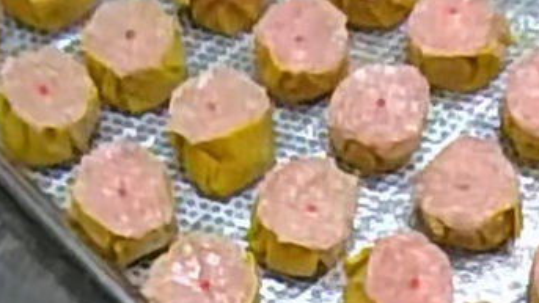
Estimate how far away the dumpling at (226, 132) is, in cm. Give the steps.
Opposite edges: (220, 65), (220, 199)
Real size: about 5.1 cm
Size in the image = 199 - 65 = 134 px
Focal length: about 1140 px
Depth = focal length * real size / size in the image = 1140 * 5.1 / 134 = 43.4 cm
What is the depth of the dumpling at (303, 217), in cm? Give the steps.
Opposite edges: (305, 155), (305, 280)
Real size: about 4.6 cm
Size in the image = 280 - 155 = 125 px
Depth = focal length * real size / size in the image = 1140 * 4.6 / 125 = 42.0 cm
